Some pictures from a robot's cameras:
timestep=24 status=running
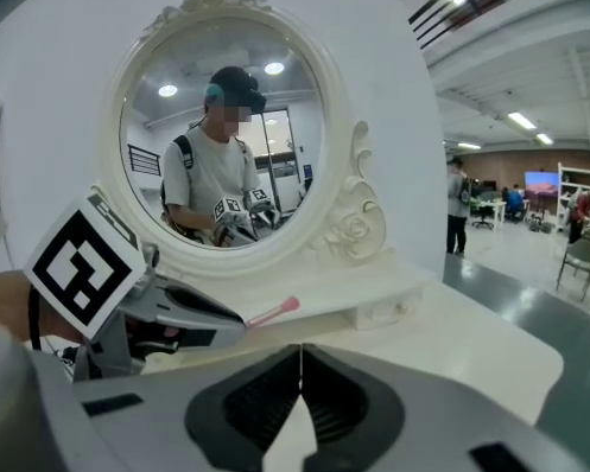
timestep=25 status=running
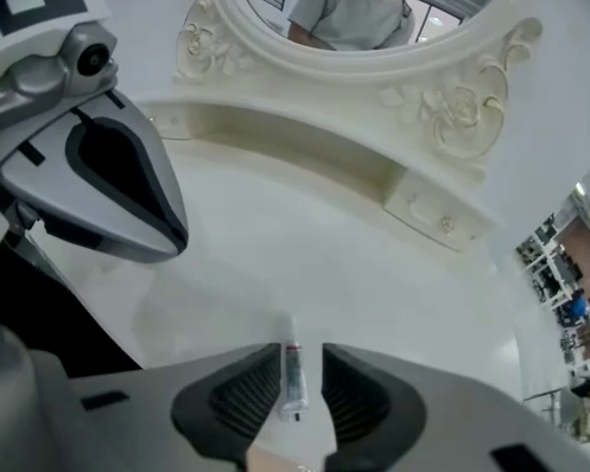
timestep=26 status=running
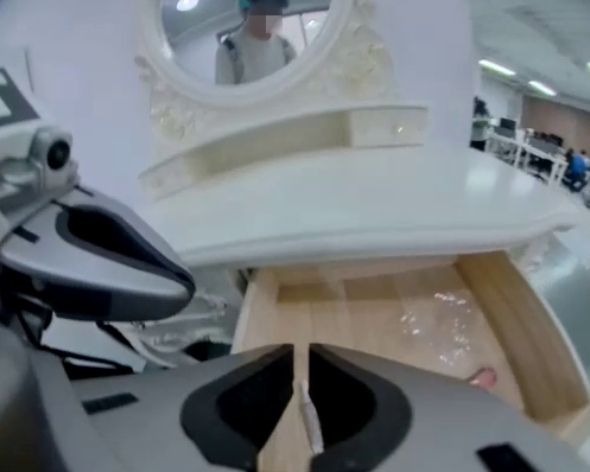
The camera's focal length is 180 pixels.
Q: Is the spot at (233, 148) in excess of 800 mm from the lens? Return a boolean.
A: False
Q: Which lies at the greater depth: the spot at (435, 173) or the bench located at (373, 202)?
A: It's the spot at (435, 173).
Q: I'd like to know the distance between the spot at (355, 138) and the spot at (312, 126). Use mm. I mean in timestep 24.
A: approx 4218 mm
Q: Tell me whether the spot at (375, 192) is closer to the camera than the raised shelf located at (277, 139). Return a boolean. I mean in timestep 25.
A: True
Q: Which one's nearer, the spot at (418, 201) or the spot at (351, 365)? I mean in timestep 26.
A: Going with the spot at (351, 365).
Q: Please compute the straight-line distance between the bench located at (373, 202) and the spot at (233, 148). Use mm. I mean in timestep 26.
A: Around 441 mm, point to point.
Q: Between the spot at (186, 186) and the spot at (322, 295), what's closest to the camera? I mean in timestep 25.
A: the spot at (322, 295)
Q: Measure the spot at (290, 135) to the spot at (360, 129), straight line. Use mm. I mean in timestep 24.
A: Just about 4025 mm.
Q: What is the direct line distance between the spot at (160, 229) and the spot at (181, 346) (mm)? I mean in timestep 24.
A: Best guess: 307 mm.
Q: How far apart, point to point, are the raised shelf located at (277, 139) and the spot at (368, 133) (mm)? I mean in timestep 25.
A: That's roughly 201 mm.
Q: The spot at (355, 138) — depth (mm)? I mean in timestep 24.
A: Looks like 344 mm.
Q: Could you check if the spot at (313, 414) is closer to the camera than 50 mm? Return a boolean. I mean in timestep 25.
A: False
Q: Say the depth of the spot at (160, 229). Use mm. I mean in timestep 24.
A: Approximately 342 mm.
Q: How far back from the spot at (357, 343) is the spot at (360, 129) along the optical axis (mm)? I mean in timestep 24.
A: It's 50 mm farther away.
